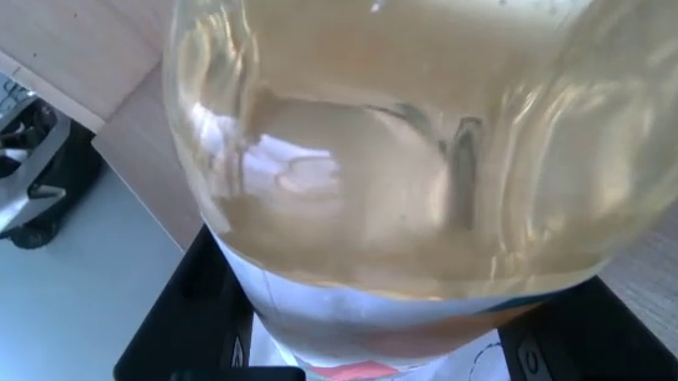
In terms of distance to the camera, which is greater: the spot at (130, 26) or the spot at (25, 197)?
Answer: the spot at (25, 197)
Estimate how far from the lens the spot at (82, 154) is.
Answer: 56.0 inches
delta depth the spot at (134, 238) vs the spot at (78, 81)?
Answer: 33.8 inches
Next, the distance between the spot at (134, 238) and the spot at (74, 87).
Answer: 38.4 inches
